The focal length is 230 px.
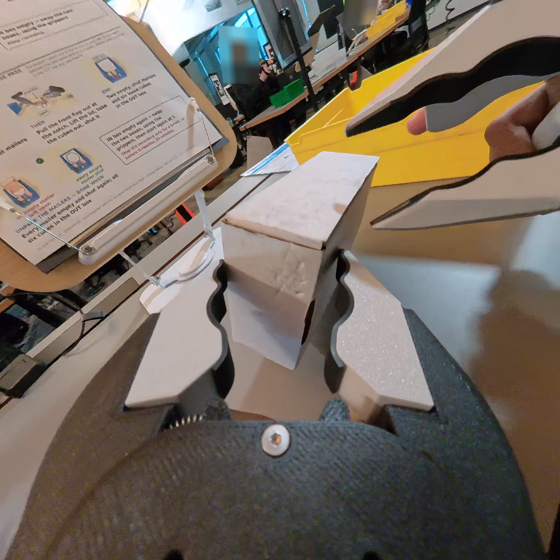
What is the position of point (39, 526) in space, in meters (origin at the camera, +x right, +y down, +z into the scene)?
(-0.043, 0.044, 0.042)

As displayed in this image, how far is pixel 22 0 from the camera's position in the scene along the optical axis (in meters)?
0.28

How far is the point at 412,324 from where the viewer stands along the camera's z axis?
3.35 inches

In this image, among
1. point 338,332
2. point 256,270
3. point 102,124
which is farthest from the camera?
point 102,124

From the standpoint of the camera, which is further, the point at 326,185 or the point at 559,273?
the point at 559,273

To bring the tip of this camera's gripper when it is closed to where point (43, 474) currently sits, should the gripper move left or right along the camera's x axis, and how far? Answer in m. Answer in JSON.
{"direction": "left", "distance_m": 0.048}

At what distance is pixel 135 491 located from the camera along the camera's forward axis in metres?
0.04

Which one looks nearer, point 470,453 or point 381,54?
point 470,453

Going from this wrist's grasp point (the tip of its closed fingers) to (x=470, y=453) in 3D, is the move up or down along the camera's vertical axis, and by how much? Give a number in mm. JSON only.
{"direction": "down", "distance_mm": 53}

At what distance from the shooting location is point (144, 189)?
295 mm

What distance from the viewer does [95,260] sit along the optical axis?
0.891ft

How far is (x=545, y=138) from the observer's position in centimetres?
12.3

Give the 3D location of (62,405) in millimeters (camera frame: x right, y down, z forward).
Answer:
(-303, 175, 327)

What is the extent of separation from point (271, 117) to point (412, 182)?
7.423ft

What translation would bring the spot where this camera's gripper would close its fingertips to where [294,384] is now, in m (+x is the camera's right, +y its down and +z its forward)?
(0.012, 0.101, 0.043)

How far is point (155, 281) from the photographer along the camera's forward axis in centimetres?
41.9

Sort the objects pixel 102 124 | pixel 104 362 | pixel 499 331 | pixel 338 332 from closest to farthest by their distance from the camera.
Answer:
pixel 338 332 < pixel 499 331 < pixel 102 124 < pixel 104 362

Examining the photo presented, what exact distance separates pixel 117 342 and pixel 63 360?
0.14 m

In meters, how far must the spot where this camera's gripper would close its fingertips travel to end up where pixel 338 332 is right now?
0.08

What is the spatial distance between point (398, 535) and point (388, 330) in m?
0.05

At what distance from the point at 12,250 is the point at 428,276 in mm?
412

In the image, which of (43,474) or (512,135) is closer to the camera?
(43,474)

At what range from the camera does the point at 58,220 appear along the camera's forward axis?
258mm

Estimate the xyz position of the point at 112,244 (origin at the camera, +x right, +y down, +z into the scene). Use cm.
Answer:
(-19.6, -4.2, 27.5)

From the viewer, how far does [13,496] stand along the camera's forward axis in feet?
0.82

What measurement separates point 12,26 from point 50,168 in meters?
0.17

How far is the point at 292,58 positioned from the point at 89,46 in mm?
1160
